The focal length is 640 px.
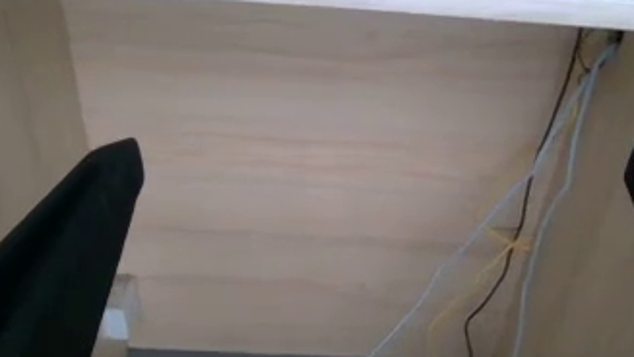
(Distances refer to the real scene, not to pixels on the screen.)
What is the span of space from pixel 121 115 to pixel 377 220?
429 mm

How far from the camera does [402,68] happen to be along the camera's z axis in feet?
2.852

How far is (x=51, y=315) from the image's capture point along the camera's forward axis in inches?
3.49

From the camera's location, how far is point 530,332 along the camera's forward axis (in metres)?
1.029

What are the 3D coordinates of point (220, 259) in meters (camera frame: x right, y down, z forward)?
(-0.170, 0.141, 1.101)

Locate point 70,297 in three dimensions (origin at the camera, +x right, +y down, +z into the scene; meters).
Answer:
(-0.037, 0.018, 0.096)

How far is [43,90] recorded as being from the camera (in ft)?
2.597

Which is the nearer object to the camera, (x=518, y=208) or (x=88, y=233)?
(x=88, y=233)

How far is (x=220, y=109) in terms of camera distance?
91.7cm

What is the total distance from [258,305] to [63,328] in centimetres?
110.1

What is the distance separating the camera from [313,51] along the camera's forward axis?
858 millimetres

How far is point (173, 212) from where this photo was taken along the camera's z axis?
103.9cm

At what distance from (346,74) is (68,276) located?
80.4 cm

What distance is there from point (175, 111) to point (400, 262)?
456 mm

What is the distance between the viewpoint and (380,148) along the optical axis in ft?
3.122

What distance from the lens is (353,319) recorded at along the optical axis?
117.6cm

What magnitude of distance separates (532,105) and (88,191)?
861 mm

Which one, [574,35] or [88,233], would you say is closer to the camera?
[88,233]

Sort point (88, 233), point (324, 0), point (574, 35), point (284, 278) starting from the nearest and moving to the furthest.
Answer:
point (88, 233) → point (324, 0) → point (574, 35) → point (284, 278)

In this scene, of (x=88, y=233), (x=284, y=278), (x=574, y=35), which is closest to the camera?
(x=88, y=233)

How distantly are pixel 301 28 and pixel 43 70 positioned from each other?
32.6 centimetres

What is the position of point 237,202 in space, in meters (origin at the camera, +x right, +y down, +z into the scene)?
(-0.130, 0.040, 1.023)
